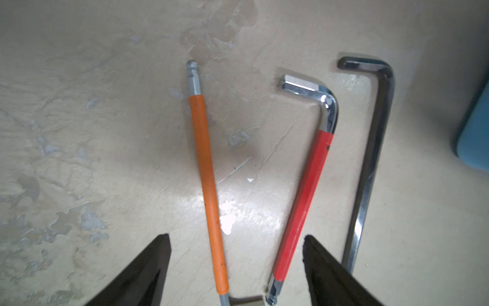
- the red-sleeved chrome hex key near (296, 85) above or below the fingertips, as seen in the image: Above.
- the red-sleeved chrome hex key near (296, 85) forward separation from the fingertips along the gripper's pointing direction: 0.067m.
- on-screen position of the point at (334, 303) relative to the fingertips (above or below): Below.
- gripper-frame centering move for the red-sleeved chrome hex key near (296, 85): Right: 0.045m, up: 0.070m.
